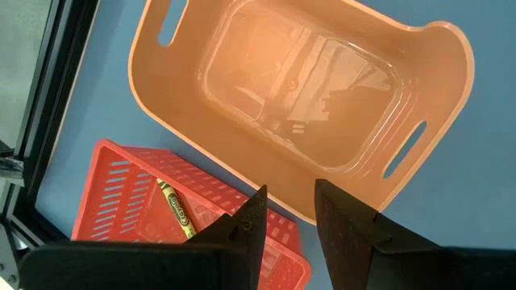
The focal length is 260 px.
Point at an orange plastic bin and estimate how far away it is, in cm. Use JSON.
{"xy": [298, 105], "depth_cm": 18.0}
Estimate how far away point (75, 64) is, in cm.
23.6
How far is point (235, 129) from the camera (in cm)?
18.6
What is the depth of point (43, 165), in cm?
26.8
